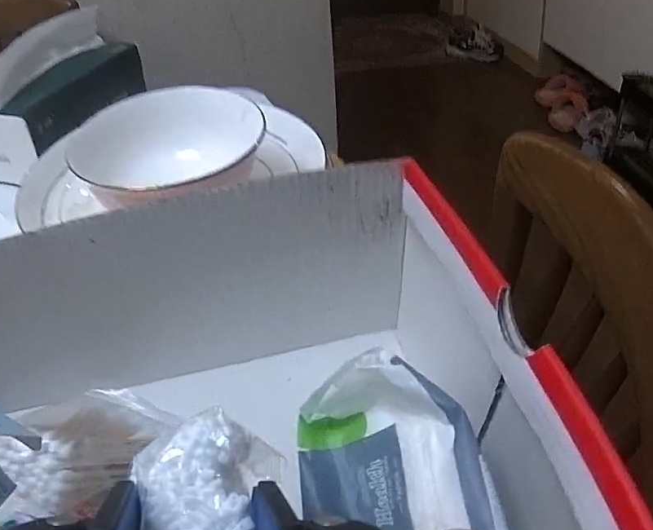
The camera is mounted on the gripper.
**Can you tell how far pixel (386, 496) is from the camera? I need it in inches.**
7.9 in

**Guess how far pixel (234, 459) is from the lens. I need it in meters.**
0.136 m

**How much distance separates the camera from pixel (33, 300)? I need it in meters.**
0.252 m

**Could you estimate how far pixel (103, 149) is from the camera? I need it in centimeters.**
35.0 cm

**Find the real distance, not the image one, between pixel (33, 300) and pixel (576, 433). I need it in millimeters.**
228 mm

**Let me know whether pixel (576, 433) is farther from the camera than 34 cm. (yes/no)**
no

